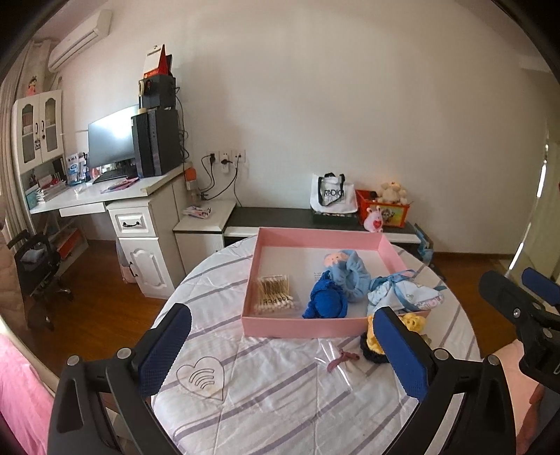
Query: What would you say the width of the white tote bag is? Tell me briefly.
Result: Looks like 11.1 inches.
Query: Which of the striped cloth and the white tote bag is at the greater distance from the camera? Tell me briefly.
Result: Looks like the white tote bag.
Query: From the camera, how far is the pink box? Tell me briefly.
Result: Roughly 19.5 inches from the viewpoint.
